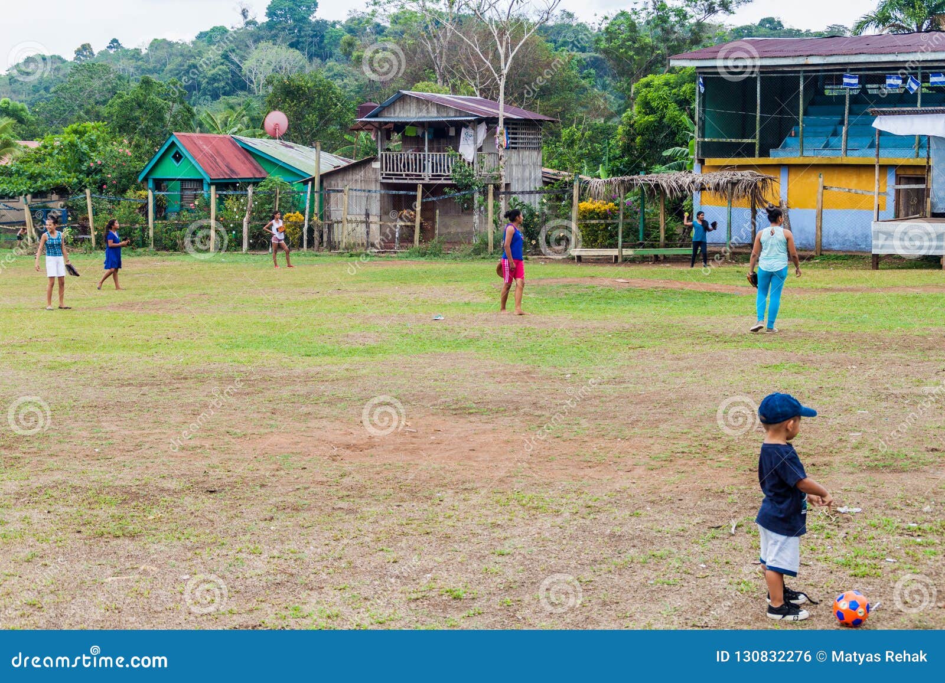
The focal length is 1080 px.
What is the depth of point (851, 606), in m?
4.969
